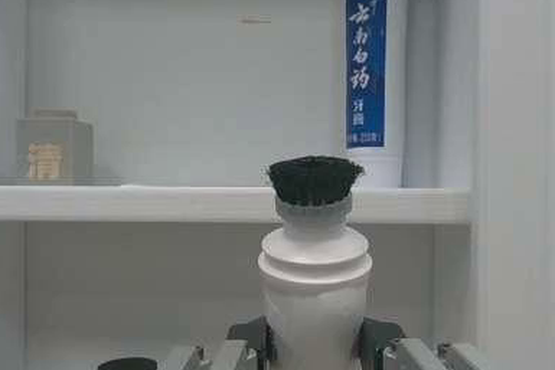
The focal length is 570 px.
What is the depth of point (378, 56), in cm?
32.8
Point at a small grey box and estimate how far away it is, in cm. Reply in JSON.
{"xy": [52, 149], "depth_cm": 31.6}
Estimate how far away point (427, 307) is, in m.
0.357
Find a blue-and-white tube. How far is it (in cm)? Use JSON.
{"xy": [374, 12], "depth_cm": 32.9}
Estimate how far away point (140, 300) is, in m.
0.366
